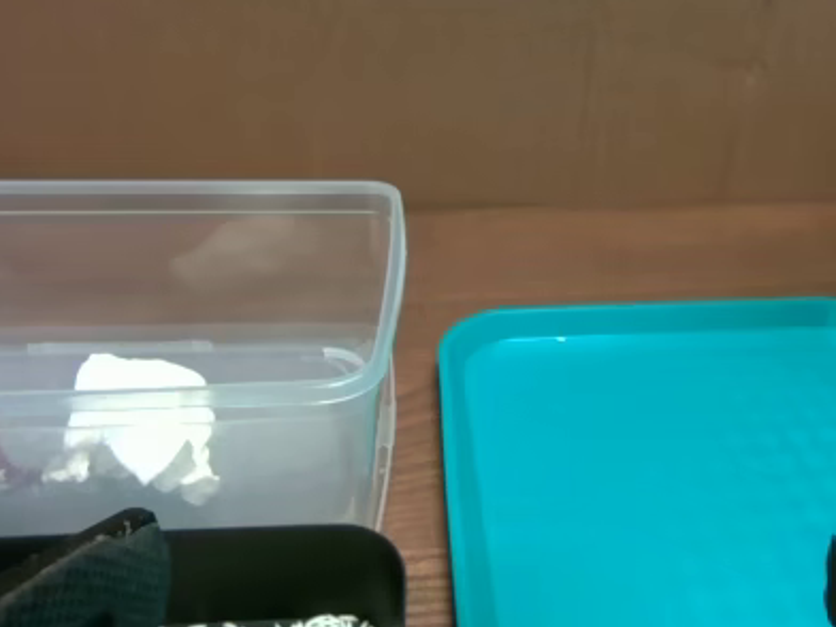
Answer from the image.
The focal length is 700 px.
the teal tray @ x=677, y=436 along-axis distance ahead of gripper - 22.5 centimeters
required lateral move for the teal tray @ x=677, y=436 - right
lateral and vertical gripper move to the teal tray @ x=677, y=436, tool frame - right by 9.2 centimeters; down by 15.0 centimeters
